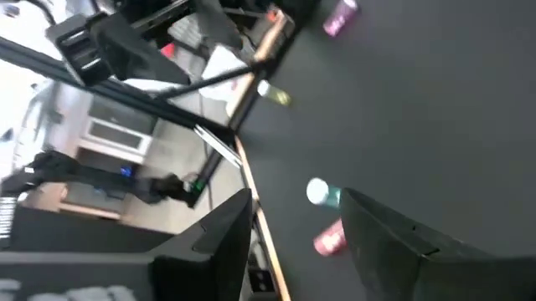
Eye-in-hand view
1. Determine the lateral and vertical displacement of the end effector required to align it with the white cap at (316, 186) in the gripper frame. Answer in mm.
Right: 45 millimeters, down: 93 millimeters
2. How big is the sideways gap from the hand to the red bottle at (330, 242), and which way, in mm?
Right: 64 millimeters
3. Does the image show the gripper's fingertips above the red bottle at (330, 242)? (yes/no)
Yes
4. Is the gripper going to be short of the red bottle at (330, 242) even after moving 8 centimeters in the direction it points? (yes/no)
Yes
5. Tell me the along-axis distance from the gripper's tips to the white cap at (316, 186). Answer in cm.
18.6 centimeters
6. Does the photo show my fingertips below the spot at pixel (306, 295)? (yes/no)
No
